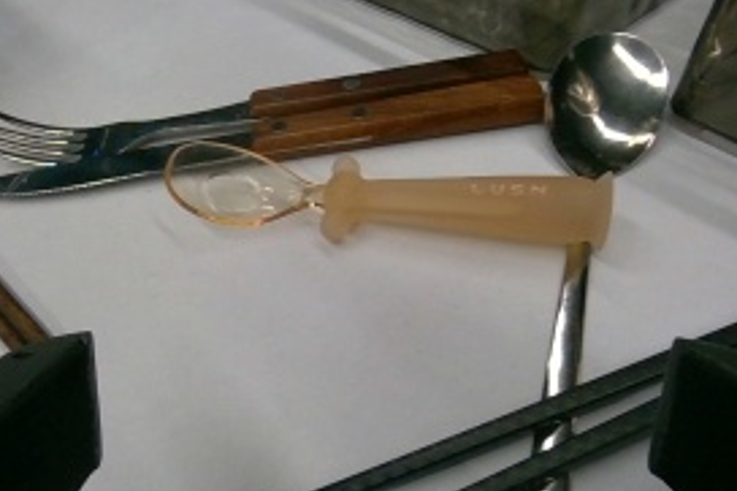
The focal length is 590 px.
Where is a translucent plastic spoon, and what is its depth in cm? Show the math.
Position in the image: (231, 185)
Opposite edges: (165, 181), (608, 221)
Span in pixels = sqrt((608 - 165)^2 + (221 - 181)^2) = 445 px
Actual span: about 13.8 cm
Depth = focal length * actual span / span in pixels = 590 * 13.8 / 445 = 18.3 cm
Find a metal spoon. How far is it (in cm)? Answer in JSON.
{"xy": [608, 96], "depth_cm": 17.8}
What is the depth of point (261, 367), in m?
0.153
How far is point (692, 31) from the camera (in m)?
0.216
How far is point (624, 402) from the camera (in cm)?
13.7
